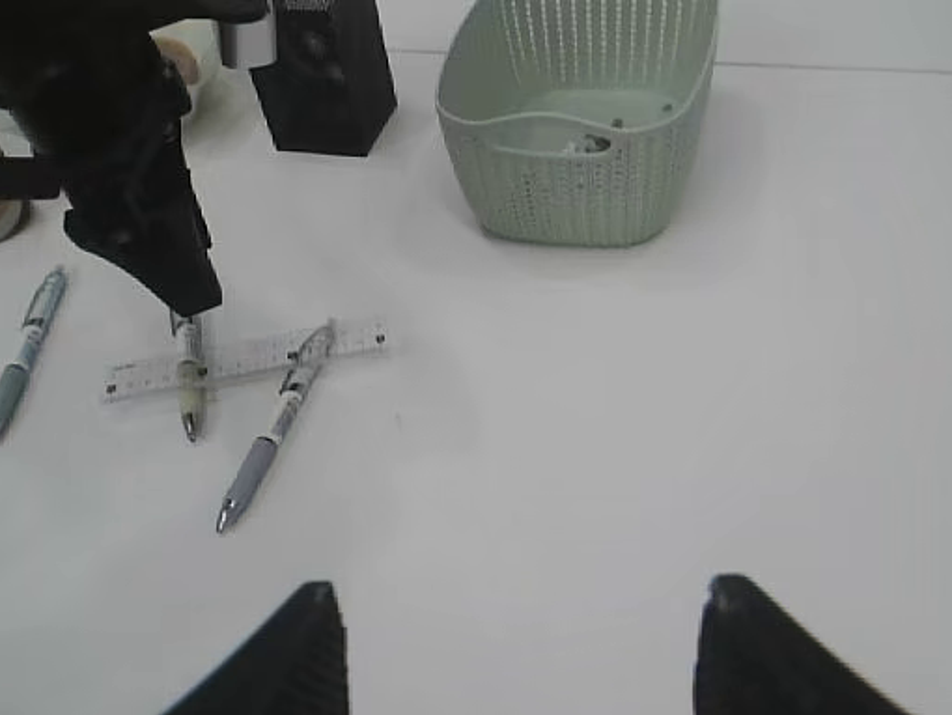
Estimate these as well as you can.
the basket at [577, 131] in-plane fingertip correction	right by 44 millimeters, up by 3 millimeters
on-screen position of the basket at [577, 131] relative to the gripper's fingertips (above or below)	above
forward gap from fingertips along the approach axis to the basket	439 millimeters
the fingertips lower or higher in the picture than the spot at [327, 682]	higher
